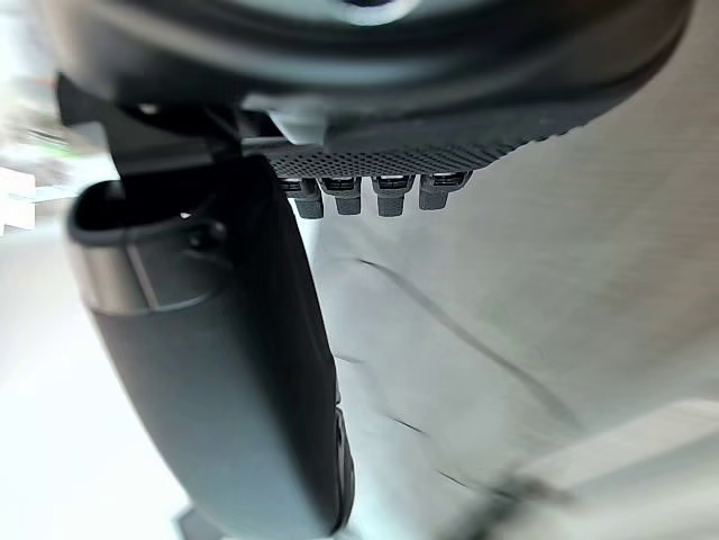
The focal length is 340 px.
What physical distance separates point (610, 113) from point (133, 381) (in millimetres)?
698

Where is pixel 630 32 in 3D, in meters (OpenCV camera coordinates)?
(0.035, -0.032, 0.044)

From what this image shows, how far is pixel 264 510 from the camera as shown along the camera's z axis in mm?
60

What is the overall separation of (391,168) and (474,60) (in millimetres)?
47

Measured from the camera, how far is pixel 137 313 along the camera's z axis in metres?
0.043

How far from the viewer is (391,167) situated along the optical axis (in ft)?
0.282

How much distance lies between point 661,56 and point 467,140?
0.040m

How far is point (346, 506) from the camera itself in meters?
0.094

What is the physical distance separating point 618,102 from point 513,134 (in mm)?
23

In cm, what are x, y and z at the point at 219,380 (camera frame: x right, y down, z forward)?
(-2.1, 1.5, 4.8)

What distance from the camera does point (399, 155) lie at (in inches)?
2.97

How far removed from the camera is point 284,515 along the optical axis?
6.0 centimetres

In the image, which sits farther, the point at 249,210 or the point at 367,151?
the point at 367,151

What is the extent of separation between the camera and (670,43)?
0.198 ft

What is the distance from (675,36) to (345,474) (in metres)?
0.126

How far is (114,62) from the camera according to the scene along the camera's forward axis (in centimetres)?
4.1

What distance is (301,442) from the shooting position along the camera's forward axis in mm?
56

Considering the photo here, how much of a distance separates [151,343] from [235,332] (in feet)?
0.036

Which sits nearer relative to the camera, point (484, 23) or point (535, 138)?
point (484, 23)

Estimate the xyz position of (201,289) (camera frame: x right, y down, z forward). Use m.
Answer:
(-0.020, 0.002, 0.042)

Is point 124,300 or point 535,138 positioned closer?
point 124,300
